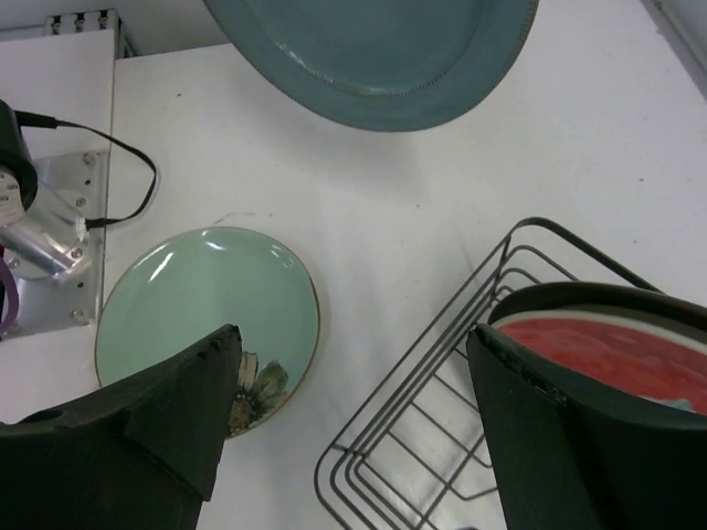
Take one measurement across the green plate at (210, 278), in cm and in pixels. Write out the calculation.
True span ≈ 19.2 cm
Edges: (117, 284), (311, 359)
Span in the image = sqrt((311 - 117)^2 + (359 - 284)^2) = 208 px
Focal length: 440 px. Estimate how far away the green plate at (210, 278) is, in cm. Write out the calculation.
Depth = focal length * true span / span in the image = 440 * 19.2 / 208 = 40.6 cm
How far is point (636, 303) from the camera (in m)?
0.197
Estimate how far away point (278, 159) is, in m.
0.476
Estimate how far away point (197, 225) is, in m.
0.444
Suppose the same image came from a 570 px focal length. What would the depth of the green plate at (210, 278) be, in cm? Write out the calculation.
Depth = focal length * true span / span in the image = 570 * 19.2 / 208 = 52.6 cm
